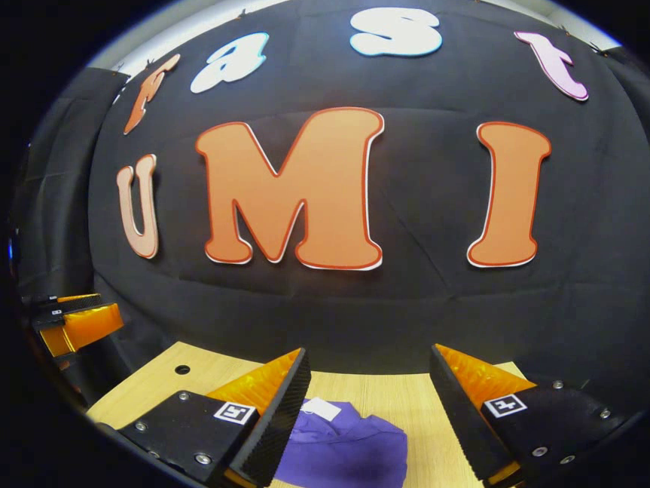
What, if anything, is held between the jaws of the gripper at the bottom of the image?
The gripper does not appear to be holding anything, as its jaws are open.
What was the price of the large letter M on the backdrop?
The photo does not show its price.
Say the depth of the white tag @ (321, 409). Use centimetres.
42.4 centimetres.
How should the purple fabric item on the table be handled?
It should be grasped gently by a fold of the fabric so that it is lifted without being pulled out of shape.
